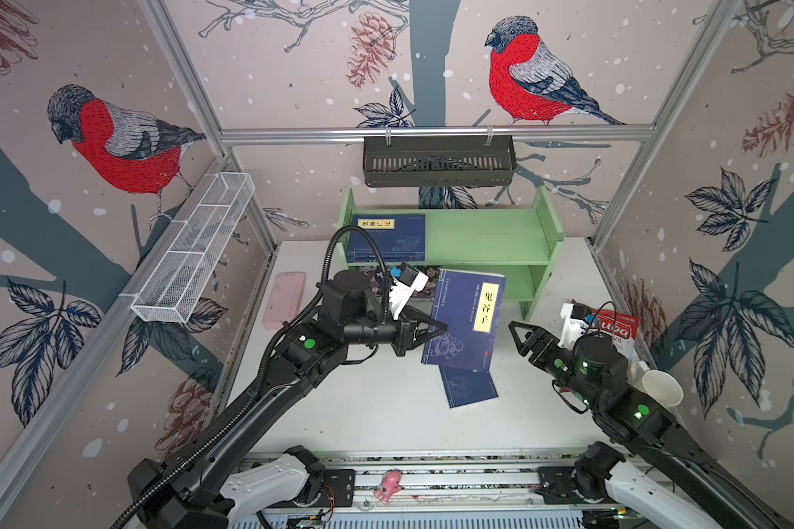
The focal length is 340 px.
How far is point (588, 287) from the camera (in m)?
1.11
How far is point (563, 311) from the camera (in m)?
0.67
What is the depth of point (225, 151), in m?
0.96
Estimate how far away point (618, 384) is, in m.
0.53
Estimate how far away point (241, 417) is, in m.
0.43
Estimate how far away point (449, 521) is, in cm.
70.9
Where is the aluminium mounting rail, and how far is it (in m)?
(500, 483), 0.762 m
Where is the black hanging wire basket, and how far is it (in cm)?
(390, 161), 94.9 cm
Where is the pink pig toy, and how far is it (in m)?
(391, 485), 0.733 m
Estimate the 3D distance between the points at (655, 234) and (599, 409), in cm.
64.1
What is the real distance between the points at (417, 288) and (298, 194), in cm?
71.6
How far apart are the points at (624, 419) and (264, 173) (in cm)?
109.1
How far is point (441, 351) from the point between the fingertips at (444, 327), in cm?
4.7
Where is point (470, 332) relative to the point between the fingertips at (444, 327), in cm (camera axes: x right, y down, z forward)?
4.8, 0.9, 0.4
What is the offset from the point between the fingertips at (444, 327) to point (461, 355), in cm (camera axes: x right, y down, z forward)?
3.3, 5.4, 1.0
